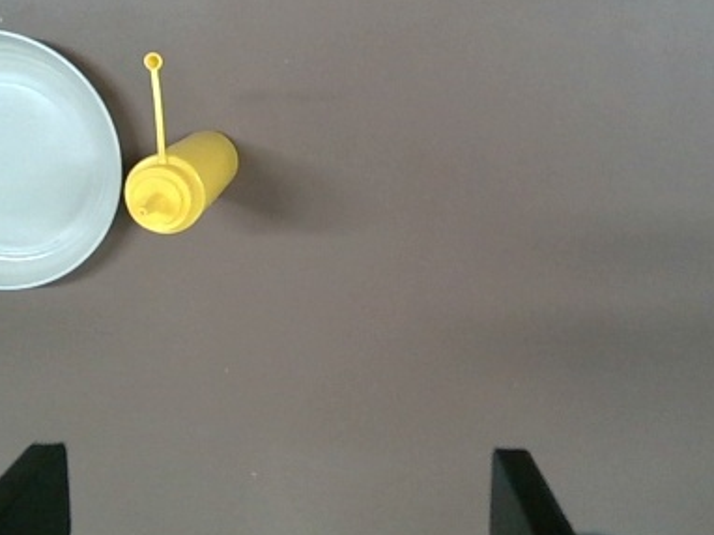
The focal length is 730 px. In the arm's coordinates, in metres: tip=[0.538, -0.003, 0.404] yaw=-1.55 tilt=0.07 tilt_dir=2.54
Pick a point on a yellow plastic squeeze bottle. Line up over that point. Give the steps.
Yellow plastic squeeze bottle: pixel (172, 184)
Spot straight below the gripper: (333, 190)
Error right in the image: about -0.087 m
Error up in the image: about 0.029 m
Image right, in the arm's axes = (cos(yaw), sin(yaw)) = (cos(-1.55), sin(-1.55)) = (0.021, -1.000)
Image up, in the arm's axes = (-sin(yaw), cos(yaw)) = (1.000, 0.021)
Move = error right * image right + error up * image up = -0.087 * (0.021, -1.000) + 0.029 * (1.000, 0.021) = (0.027, 0.088) m
New position = tip + move = (0.538, -0.003) + (0.027, 0.088) = (0.565, 0.085) m
Length of the move = sqrt(0.027^2 + 0.088^2) = 0.092 m
Already lined up (within 0.02 m)? 0.092 >= 0.02, so no
